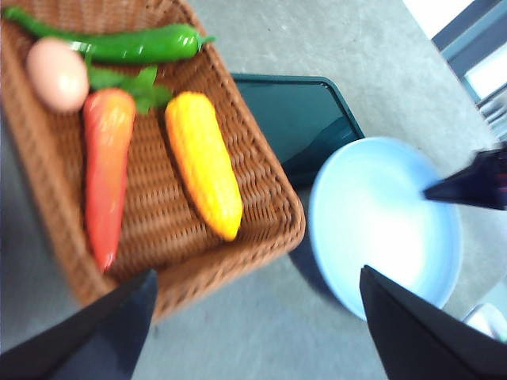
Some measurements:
Question: With pixel x increasing to the right, is the green pepper located at (135, 47)'s x-coordinate minus the image centre's x negative or positive?
Answer: negative

Question: If you removed whichever of the pinkish round fruit located at (58, 73) or the corn is further left in the image, which would remain?
Answer: the corn

Question: Viewing this image upside down (turned, not mirrored), which side of the pinkish round fruit located at (58, 73) is the corn on, right or left?
Answer: left

Question: Pushing it toward the image centre, which direction does the light-blue plate located at (380, 222) go: left or right?
Answer: left

